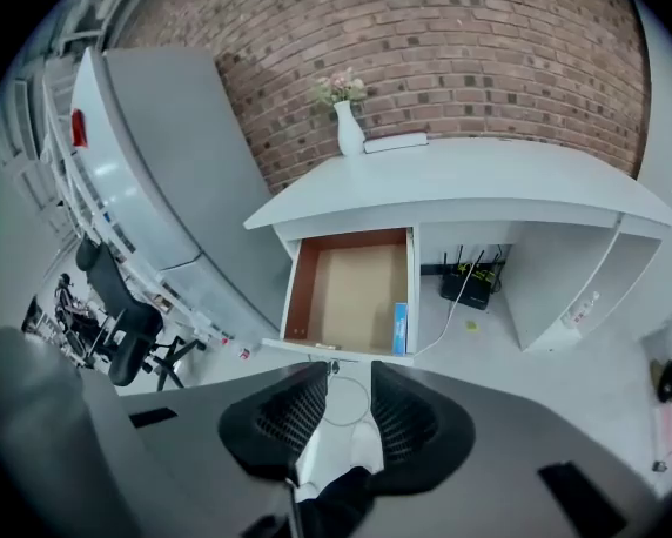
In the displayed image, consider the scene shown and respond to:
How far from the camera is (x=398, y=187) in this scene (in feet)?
0.967

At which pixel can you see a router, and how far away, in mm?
(468,283), 864 mm

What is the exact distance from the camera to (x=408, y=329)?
0.306 metres

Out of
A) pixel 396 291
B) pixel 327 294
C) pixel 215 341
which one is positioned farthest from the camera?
pixel 215 341

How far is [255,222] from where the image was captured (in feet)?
1.234

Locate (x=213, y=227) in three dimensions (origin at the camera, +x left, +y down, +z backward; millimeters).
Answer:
(487, -166, -629)

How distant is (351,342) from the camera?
444 millimetres

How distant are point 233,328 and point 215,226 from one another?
66.9cm

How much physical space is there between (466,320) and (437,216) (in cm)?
79.4

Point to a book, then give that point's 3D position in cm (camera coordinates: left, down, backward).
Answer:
[394, 142], at (-20.4, -46.0, -55.0)

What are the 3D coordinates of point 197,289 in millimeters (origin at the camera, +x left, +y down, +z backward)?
(650, 92, -727)

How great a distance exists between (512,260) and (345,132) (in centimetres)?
103.6

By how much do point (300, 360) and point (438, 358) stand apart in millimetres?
735

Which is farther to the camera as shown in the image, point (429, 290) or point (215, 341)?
point (215, 341)

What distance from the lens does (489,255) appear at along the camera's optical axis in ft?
2.673

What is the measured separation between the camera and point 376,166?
447mm

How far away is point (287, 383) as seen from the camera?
2.88 inches

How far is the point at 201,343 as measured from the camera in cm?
115.5

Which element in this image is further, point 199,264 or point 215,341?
point 215,341
